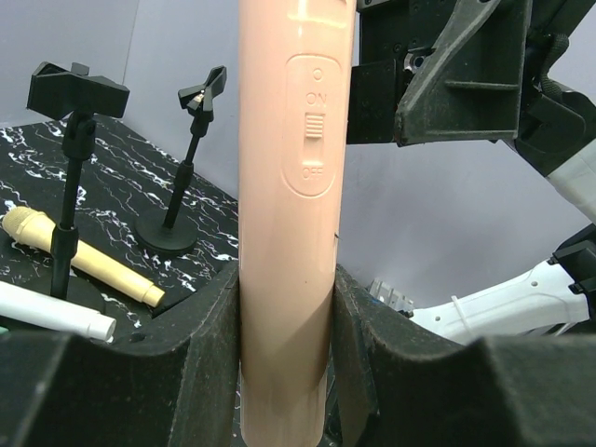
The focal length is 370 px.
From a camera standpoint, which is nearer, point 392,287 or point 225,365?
point 225,365

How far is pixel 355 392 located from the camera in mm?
84

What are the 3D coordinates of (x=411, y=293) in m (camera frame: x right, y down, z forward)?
(0.259, 0.145, 0.786)

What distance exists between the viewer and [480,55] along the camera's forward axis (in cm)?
17.2

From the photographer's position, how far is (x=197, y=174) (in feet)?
2.751

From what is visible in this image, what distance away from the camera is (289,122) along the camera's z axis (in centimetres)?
9.8

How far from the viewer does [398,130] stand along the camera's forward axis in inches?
5.59

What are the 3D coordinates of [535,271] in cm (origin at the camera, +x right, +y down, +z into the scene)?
(29.7, 5.4, 43.7)

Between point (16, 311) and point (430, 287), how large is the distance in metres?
0.699

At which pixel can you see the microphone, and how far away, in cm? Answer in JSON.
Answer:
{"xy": [296, 187], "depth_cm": 10.2}

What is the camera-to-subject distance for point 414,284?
0.774 metres

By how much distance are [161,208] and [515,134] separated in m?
0.621

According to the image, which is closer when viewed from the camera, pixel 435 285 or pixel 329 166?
pixel 329 166

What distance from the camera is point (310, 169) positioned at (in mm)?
102

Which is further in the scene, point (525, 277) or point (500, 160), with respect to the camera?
point (500, 160)

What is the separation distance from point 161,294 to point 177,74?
0.520 metres

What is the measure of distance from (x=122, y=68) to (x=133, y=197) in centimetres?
36.7

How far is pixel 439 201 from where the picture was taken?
68.1cm
